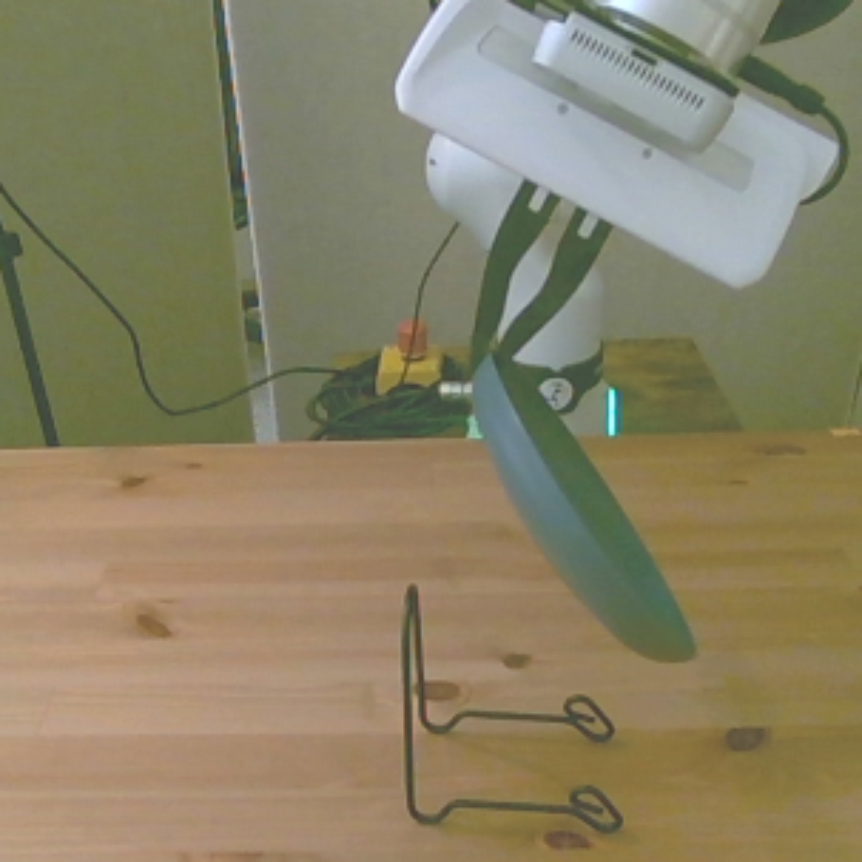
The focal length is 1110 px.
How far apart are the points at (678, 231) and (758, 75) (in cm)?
7.9
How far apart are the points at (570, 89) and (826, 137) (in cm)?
12.2
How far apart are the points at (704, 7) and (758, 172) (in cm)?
7.8
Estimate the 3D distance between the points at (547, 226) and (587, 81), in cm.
6.8
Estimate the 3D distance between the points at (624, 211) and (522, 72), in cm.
8.1
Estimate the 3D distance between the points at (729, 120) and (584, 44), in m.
0.076
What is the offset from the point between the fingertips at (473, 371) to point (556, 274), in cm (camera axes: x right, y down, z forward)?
3.8, -4.4, -2.9
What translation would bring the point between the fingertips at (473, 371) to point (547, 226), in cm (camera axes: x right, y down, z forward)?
3.3, -6.6, -3.5
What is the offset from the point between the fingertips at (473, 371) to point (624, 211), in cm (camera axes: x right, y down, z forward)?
6.8, -6.9, -4.8
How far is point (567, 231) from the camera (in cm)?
54.1
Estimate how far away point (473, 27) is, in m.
0.517
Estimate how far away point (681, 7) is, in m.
0.479
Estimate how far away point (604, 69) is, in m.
0.513
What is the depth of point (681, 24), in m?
0.481
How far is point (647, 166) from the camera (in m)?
0.521
